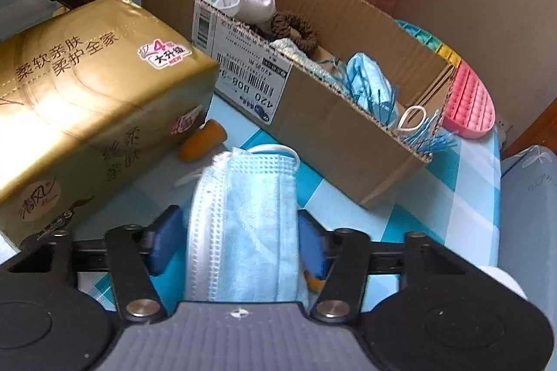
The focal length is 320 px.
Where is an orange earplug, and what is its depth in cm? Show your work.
Location: (205, 138)
Opposite edges: (182, 160), (222, 126)
Apparent size = √((222 - 182)² + (160 - 126)²) = 52 px
Actual size ≈ 3.1 cm
Depth = focal length × actual size / apparent size = 320 × 3.1 / 52 = 19.1 cm
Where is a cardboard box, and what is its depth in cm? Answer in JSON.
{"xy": [359, 156], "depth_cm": 18.0}
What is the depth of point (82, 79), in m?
0.133
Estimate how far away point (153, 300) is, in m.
0.060
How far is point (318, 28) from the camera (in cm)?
28.8
